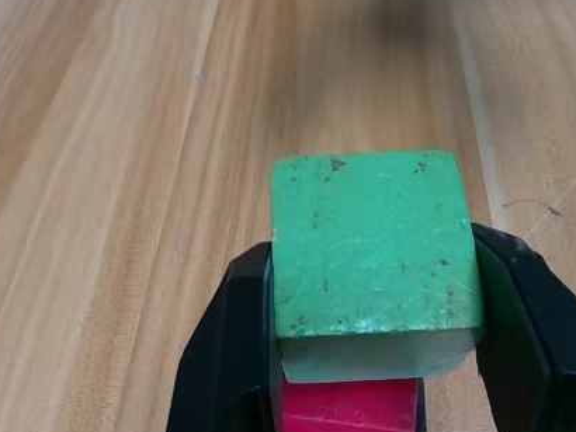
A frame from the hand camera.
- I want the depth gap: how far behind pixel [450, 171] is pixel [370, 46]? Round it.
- 17 cm
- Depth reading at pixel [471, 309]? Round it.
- 11 cm
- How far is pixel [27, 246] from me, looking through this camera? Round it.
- 24 cm
